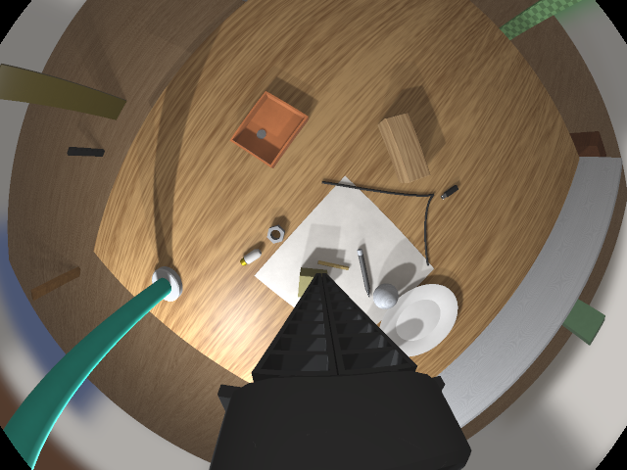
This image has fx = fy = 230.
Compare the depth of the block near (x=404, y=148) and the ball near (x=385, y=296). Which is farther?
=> The ball
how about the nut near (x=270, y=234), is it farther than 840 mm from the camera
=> No
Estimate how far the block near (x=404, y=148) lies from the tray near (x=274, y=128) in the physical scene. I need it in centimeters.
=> Around 25.3 cm
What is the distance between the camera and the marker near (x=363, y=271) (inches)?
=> Around 18.7 in
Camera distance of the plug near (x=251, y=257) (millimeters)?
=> Around 459 mm
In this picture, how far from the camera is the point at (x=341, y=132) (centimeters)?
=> Around 42.3 cm
